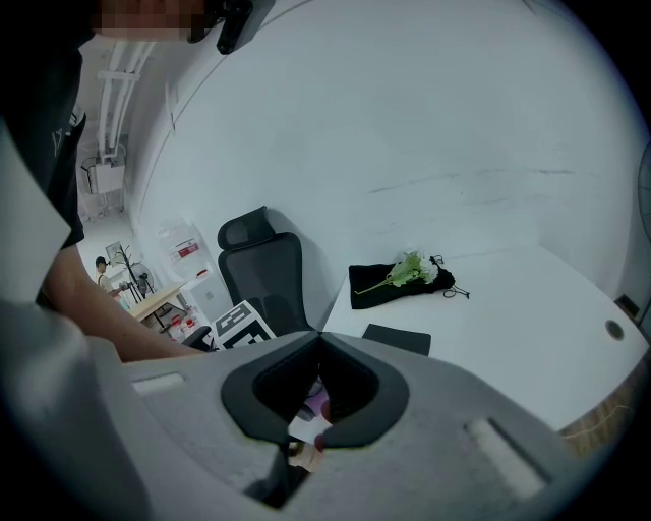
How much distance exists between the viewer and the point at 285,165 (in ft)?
1.946

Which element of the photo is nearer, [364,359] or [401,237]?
[364,359]

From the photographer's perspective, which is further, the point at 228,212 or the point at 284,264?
the point at 228,212

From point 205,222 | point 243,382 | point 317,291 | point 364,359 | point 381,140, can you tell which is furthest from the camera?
point 205,222

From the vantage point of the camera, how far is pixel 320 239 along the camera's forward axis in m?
0.685

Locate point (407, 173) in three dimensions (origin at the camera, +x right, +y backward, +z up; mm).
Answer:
(303, -453, 297)

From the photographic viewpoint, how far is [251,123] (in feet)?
1.810

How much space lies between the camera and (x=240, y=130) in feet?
1.915

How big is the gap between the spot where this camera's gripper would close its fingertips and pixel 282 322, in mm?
709

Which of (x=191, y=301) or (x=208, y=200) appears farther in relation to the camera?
(x=191, y=301)

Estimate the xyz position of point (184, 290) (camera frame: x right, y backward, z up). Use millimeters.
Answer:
(-1060, -959, -248)

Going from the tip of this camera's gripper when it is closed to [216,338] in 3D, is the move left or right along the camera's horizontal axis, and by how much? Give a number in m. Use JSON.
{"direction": "left", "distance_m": 0.128}

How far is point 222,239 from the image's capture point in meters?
0.722

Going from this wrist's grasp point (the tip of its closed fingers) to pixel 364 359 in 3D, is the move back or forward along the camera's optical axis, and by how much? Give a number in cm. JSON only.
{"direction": "back", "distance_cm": 3.8}

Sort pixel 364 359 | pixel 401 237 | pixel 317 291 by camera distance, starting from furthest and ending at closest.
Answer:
1. pixel 317 291
2. pixel 401 237
3. pixel 364 359

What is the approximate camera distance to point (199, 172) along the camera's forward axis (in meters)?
0.788

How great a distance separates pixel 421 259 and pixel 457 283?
0.145 metres

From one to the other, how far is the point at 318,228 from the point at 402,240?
35.0cm

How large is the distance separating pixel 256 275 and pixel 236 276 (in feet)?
0.493

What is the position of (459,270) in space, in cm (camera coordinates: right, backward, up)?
(49.7, -43.9, -4.1)

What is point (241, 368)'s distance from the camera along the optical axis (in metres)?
0.056

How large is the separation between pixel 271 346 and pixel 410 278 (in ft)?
1.545

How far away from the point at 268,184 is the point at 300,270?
1.408 feet

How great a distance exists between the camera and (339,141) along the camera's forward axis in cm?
48.5

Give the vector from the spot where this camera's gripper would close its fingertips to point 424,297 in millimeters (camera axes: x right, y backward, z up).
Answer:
(315, -289, -62)

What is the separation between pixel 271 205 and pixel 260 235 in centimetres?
15.8

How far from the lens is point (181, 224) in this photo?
3.170ft
